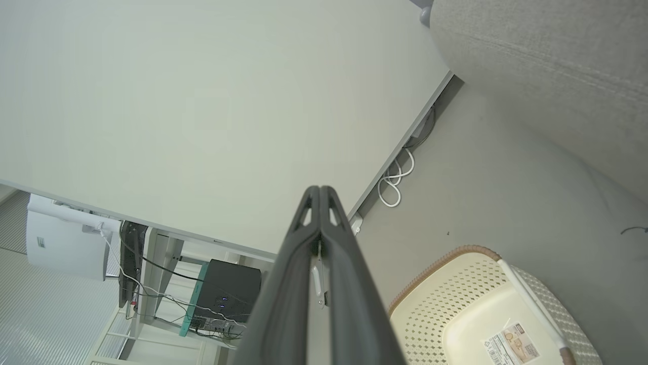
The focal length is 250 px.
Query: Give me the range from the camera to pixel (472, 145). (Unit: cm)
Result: It's 61.8 centimetres away.
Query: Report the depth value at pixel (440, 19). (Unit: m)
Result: I'd estimate 0.329 metres.
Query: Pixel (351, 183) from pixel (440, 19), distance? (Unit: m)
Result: roughly 0.574 metres
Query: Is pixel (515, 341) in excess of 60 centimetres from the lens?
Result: no
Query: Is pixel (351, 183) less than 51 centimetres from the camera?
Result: no
